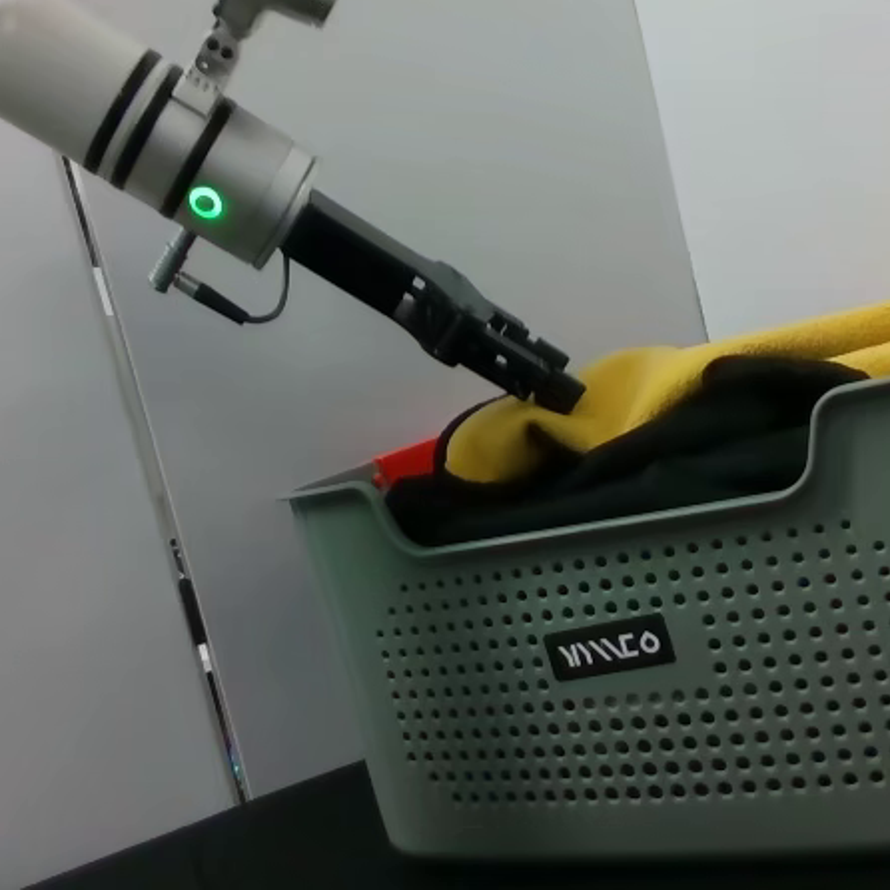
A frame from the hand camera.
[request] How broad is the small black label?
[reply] 22 mm
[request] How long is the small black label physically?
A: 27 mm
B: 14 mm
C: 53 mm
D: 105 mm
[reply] C
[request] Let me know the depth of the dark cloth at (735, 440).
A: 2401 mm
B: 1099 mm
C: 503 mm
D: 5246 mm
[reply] C
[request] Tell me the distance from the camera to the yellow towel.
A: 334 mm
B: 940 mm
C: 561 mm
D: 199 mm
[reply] C
